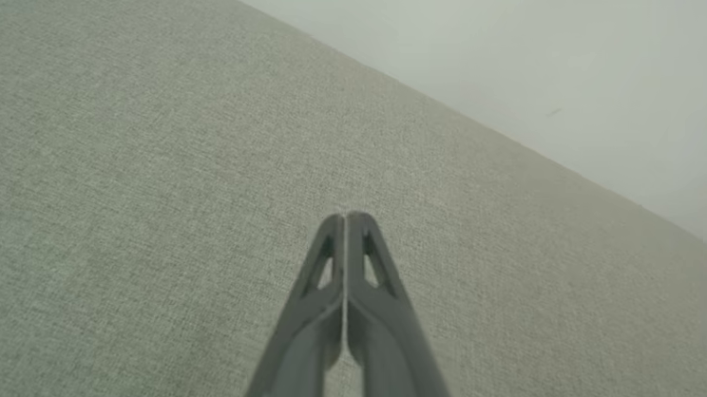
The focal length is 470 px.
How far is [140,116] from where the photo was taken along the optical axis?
0.253 meters

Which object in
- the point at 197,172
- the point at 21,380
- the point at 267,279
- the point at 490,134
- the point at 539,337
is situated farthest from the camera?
the point at 490,134

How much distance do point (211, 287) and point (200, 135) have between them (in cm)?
9.9

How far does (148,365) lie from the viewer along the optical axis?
17.0cm

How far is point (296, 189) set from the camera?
0.862ft

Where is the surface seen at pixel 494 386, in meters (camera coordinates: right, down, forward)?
(0.071, 0.094, 0.230)

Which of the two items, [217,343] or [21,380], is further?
[217,343]

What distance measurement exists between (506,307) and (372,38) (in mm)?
439

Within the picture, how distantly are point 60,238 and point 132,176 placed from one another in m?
0.047

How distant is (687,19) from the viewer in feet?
1.816

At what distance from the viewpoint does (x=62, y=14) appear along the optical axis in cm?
29.5

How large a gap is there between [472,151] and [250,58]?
0.198m

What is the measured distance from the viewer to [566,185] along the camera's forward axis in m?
0.446

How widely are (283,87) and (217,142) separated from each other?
92 mm

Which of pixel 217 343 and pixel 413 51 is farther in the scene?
pixel 413 51

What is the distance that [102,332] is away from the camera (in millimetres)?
170

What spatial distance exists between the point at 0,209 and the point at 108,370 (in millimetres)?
84

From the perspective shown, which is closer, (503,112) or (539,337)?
(539,337)

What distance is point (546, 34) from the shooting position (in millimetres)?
583

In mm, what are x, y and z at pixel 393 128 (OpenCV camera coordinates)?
(31, -54, 362)

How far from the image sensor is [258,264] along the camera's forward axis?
0.218 meters

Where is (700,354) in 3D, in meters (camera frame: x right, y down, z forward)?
(0.251, 0.113, 0.330)

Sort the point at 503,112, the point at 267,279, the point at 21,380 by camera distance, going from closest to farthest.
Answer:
the point at 21,380, the point at 267,279, the point at 503,112
